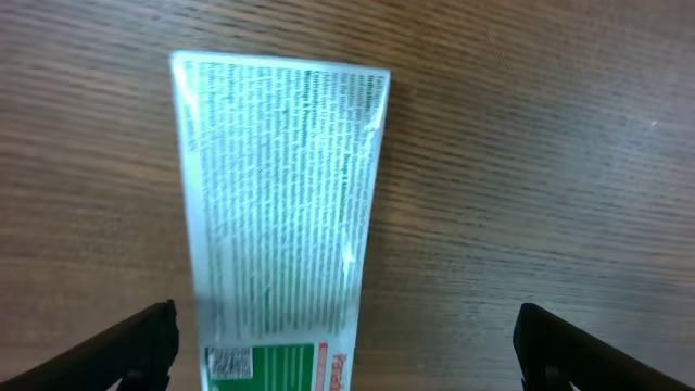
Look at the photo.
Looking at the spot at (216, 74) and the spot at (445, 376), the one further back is the spot at (445, 376).
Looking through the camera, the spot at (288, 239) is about 10 centimetres away.
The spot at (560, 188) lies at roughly 13 centimetres from the camera.
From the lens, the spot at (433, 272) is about 14 centimetres away.
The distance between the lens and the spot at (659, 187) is 13 centimetres.
